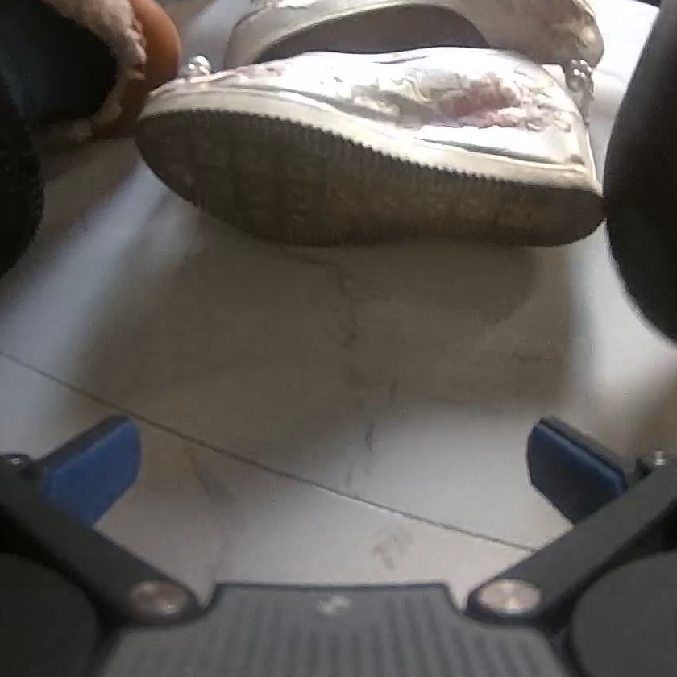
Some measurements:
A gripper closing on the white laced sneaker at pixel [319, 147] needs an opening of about 9 centimetres.
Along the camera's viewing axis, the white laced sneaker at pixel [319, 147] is 26 centimetres out.
